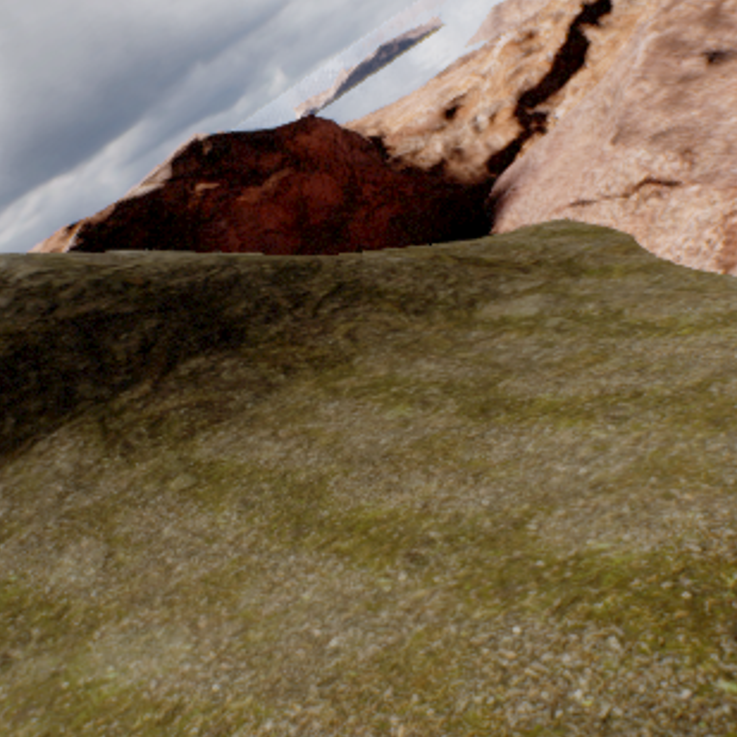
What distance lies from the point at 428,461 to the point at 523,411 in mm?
1583

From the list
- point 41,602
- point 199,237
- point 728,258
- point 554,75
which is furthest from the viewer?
point 554,75

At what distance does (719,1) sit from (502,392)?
24.6 m

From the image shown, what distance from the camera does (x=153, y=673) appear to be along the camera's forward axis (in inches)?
254

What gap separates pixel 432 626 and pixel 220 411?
7.07 m

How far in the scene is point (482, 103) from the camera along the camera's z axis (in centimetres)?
4598

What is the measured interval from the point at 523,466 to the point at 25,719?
210 inches

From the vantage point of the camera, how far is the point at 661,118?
71.2 feet

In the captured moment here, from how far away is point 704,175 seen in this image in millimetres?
16638

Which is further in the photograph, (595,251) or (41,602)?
(595,251)

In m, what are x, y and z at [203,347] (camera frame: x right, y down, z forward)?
(-3.08, -0.42, 13.84)

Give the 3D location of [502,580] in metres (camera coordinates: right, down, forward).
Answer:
(1.00, 1.63, 6.15)

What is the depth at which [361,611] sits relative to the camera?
6.31m

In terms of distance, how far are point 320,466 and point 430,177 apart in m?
28.8

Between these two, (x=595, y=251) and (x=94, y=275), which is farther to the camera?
(x=595, y=251)

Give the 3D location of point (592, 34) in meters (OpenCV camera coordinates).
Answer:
(12.98, -19.77, 45.62)

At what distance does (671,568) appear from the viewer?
546 cm

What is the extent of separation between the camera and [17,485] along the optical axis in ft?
36.2

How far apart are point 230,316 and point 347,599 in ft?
30.1

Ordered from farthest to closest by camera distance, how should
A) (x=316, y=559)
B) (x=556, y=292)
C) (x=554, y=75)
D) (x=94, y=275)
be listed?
(x=554, y=75), (x=94, y=275), (x=556, y=292), (x=316, y=559)

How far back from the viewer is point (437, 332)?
14022 millimetres

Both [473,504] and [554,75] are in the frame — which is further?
[554,75]

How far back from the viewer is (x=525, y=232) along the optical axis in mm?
20916
